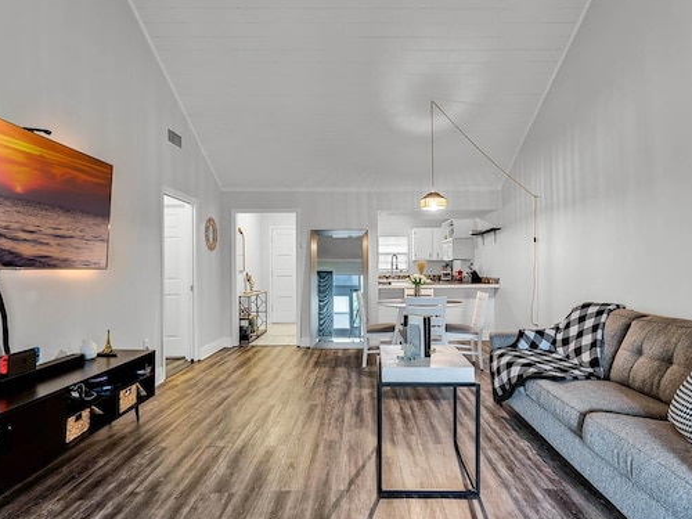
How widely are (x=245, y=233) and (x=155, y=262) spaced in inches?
149

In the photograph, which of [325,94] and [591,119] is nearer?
[591,119]

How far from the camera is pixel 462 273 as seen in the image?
778 cm

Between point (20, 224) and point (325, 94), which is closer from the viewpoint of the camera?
point (20, 224)

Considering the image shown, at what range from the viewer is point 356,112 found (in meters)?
5.06

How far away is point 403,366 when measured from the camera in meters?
2.31

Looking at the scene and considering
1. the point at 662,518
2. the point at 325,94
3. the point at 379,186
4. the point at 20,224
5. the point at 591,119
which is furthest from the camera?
the point at 379,186

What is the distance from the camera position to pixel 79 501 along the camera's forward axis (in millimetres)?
2233

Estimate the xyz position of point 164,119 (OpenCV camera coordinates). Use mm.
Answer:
(-1987, -1534, 4663)

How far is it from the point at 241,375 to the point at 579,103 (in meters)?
4.59

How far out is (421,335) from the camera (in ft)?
8.18

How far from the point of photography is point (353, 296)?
648 centimetres

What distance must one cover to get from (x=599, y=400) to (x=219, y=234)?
544 cm

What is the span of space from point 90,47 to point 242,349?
4151 millimetres

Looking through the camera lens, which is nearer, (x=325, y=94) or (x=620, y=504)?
(x=620, y=504)

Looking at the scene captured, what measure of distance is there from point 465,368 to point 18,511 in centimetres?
240

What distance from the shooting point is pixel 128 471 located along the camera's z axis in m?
2.55

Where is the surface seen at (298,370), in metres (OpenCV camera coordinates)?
(-0.56, 1.34, 4.99)

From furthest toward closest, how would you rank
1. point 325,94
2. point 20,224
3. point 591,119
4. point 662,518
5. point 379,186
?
point 379,186, point 325,94, point 591,119, point 20,224, point 662,518

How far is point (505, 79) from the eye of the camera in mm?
4556

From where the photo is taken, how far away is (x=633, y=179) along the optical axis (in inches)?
126

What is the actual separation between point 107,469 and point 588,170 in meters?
4.50

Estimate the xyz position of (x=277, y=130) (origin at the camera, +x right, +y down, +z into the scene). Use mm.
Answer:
(-871, -1659, 5388)
